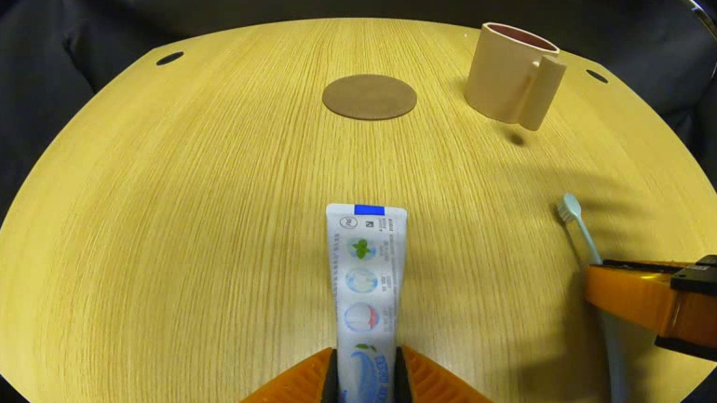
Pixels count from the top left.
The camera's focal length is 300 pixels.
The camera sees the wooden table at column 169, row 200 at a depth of 7.4 inches.
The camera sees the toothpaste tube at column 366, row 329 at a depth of 4.5 inches.
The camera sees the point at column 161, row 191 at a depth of 7.6 inches.
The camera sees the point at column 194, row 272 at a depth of 6.1 inches.
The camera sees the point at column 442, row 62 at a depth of 13.1 inches.
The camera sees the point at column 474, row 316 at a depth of 5.6 inches.
